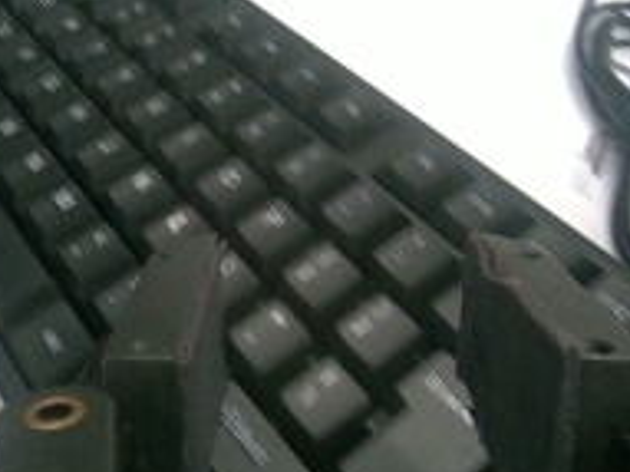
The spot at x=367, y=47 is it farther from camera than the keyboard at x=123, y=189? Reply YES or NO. YES
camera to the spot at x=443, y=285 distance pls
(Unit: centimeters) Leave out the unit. 16.2
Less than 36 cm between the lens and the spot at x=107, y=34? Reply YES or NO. YES
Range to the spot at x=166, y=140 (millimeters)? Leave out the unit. 198
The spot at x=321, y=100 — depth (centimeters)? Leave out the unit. 20.4
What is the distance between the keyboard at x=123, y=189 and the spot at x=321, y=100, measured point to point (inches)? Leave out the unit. 2.4
